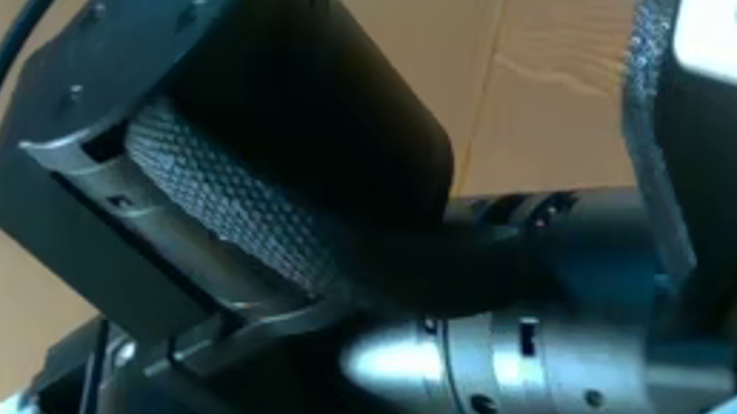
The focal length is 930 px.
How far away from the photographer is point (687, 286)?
0.461 ft

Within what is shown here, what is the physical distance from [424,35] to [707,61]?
865 millimetres

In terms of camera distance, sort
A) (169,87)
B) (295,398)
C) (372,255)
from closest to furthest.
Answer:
1. (169,87)
2. (372,255)
3. (295,398)

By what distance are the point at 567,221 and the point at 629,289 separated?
23 mm

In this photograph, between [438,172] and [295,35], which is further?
[438,172]

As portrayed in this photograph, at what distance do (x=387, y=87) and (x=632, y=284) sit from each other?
56mm

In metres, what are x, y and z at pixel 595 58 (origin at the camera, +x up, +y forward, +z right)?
(0.115, 0.729, 0.179)

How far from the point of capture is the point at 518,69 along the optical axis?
2.944 feet

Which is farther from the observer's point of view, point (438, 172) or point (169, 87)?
point (438, 172)

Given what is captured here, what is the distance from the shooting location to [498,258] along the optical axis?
0.575ft

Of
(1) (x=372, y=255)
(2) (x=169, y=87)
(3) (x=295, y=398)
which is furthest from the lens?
(3) (x=295, y=398)

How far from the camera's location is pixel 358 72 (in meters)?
0.164

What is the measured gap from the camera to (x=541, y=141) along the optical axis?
31.74 inches

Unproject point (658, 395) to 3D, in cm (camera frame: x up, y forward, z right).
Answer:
(-3.0, 14.1, 4.6)

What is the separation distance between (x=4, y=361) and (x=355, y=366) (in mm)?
900

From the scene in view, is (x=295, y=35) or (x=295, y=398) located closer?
(x=295, y=35)

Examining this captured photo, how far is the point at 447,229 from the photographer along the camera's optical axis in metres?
0.180

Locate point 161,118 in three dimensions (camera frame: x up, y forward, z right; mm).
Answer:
(13, 144, -31)

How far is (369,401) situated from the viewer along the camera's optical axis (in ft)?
0.646

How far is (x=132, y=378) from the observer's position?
0.706 feet

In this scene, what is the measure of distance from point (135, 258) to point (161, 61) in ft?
0.136

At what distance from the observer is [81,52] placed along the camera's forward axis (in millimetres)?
177

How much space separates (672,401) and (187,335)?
0.096m
